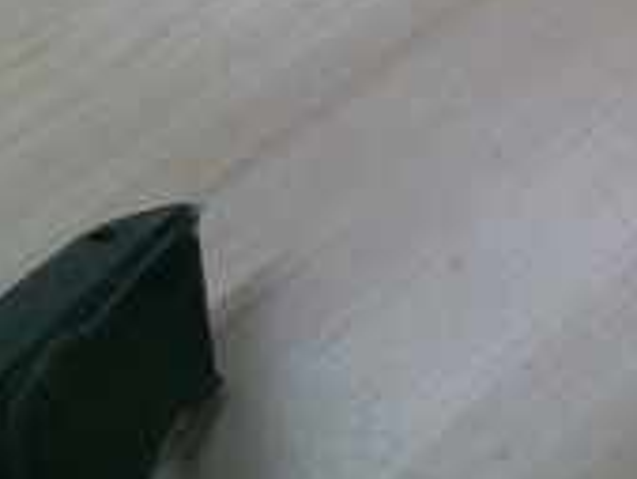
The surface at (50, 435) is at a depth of 0.066 m.
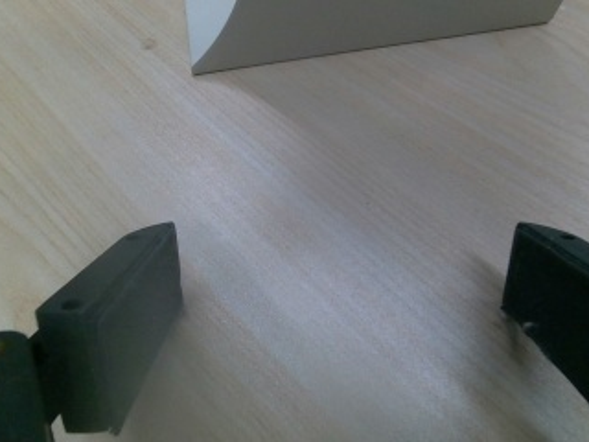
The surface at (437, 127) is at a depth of 0.130 m.
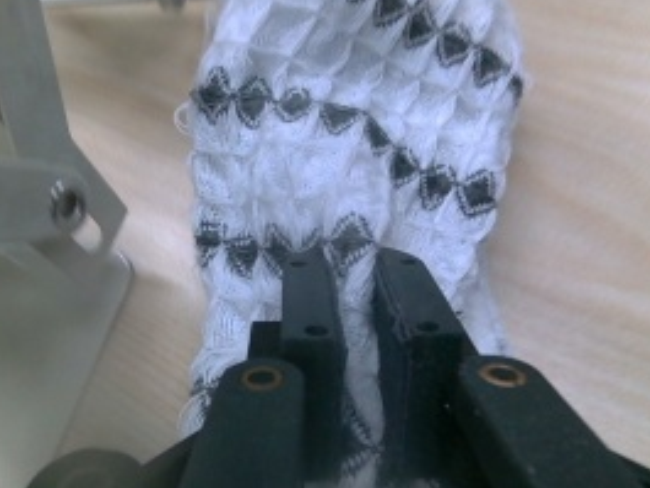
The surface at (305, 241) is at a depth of 0.110 m.
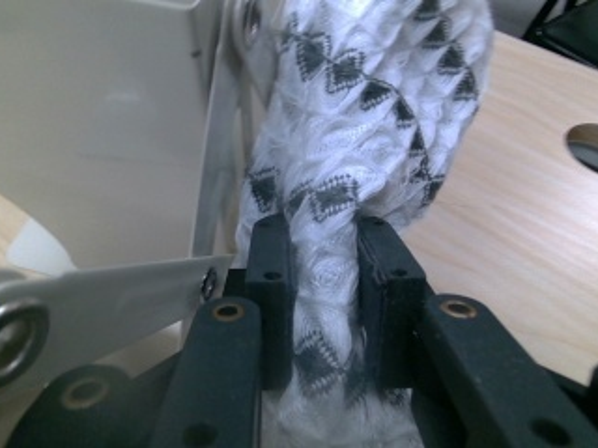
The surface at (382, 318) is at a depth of 0.077 m.
